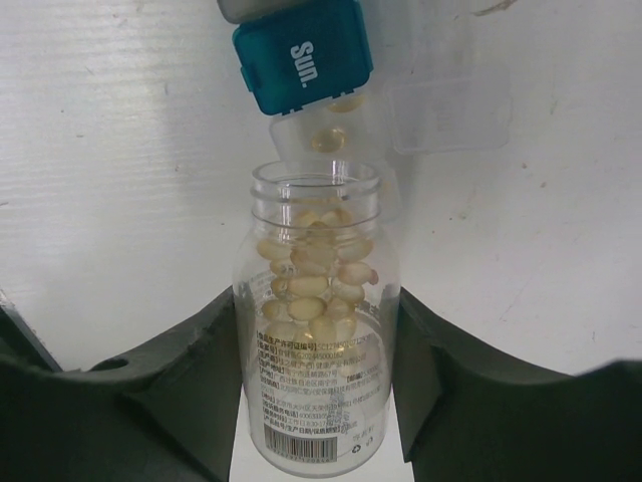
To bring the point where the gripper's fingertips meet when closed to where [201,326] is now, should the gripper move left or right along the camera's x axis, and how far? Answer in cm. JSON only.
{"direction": "left", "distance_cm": 2.9}

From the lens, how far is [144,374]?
0.064 m

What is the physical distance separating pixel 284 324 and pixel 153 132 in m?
0.098

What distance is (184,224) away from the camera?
0.181 m

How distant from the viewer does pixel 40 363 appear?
237 mm

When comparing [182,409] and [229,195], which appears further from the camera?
[229,195]

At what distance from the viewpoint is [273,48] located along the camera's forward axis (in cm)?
11.9

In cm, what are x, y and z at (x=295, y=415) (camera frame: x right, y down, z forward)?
(-0.8, 5.0, 11.5)

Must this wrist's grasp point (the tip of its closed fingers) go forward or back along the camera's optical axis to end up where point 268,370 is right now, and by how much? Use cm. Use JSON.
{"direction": "back", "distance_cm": 3.5}

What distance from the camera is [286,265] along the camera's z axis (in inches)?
4.32

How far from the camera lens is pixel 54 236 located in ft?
0.587

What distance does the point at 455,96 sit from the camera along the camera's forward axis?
15.6 centimetres

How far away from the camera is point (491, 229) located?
19.9 cm

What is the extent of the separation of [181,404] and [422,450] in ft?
0.194

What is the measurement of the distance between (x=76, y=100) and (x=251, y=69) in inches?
2.87

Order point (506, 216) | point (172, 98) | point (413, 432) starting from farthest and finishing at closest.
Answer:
1. point (506, 216)
2. point (172, 98)
3. point (413, 432)

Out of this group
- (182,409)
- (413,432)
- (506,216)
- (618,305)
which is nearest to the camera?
(182,409)

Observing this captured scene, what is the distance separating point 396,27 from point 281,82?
0.162 ft

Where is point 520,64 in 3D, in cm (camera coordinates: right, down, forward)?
(7.7, -7.0, 15.0)

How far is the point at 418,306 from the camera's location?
0.375 feet

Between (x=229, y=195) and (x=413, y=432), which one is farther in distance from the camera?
(x=229, y=195)

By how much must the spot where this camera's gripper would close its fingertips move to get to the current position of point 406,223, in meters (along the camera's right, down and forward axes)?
(0.043, -0.028, 0.043)

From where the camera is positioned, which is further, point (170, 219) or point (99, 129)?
point (170, 219)

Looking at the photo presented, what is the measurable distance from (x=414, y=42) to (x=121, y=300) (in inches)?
7.35

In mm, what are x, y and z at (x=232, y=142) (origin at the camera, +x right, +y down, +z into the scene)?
(-37, -42, 159)

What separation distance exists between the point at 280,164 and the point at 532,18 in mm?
109

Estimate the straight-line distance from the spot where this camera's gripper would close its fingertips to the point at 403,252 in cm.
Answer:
7.1
